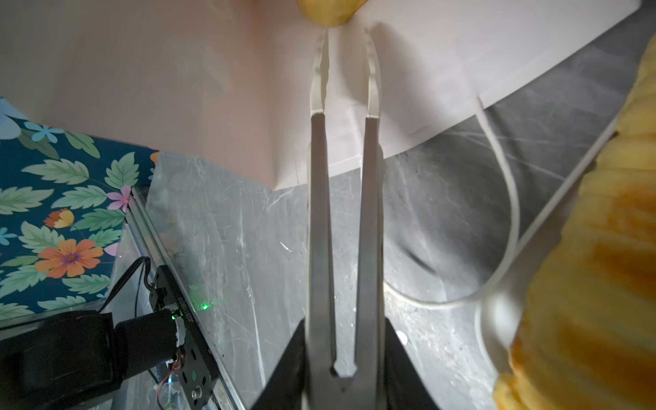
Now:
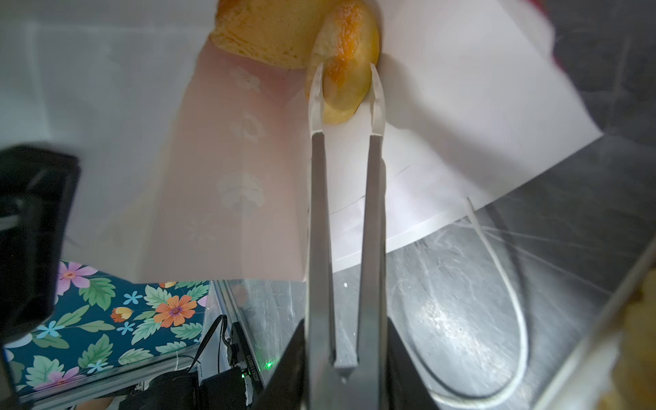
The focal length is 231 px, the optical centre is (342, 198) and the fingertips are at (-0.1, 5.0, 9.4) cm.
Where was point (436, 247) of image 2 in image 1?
[417, 156]
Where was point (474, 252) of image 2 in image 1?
[455, 157]
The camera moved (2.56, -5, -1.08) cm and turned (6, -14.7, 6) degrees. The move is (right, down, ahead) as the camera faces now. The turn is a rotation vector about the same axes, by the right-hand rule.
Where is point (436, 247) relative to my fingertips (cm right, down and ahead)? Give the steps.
Match in image 1: (417, 156)
Lens distortion: small
Corrected for the turn = (417, 156) rotated by (-6, 14.7, -6) degrees = (484, 165)
Shift in y = 165 − 247 = -82 px
Pixels from centre = 165 − 198 = -33 px
Depth = (focal length × move down − pixels from centre × move ahead) ÷ shift = (231 × (-5) − (-33) × (-1.08)) ÷ (-82) = (-1155 − 35.64) ÷ (-82) = -1190.64 ÷ (-82) = 14.5 cm
Right of the camera ≈ 5.9 cm
Down from the camera ≈ 2.9 cm
From the fingertips = (right, down, depth) − fingertips = (5.9, 2.9, 14.5) − (-0.1, 5.0, 9.4) = (6.0, -2.1, 5.1) cm
Between the fingers? no
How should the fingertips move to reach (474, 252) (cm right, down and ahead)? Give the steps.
Match in image 1: (455, 157)
Lens distortion: small
Corrected for the turn = (455, 157) rotated by (-6, 14.7, -6) degrees = (533, 160)
Shift in y = 160 − 252 = -92 px
Pixels from centre = 160 − 198 = -38 px
Depth = (focal length × move down − pixels from centre × move ahead) ÷ shift = (231 × (-5) − (-38) × (-1.08)) ÷ (-92) = (-1155 − 41.04) ÷ (-92) = -1196.04 ÷ (-92) = 13.0 cm
Right of the camera = (x − centre x) × depth ÷ focal length = (474 − 342) × 13.0 ÷ 231 = 7.4 cm
Down from the camera = (y − centre y) × depth ÷ focal length = (252 − 198) × 13.0 ÷ 231 = 3.0 cm
From the fingertips = (right, down, depth) − fingertips = (7.4, 3.0, 13.0) − (-0.1, 5.0, 9.4) = (7.5, -2.0, 3.6) cm
Between the fingers? no
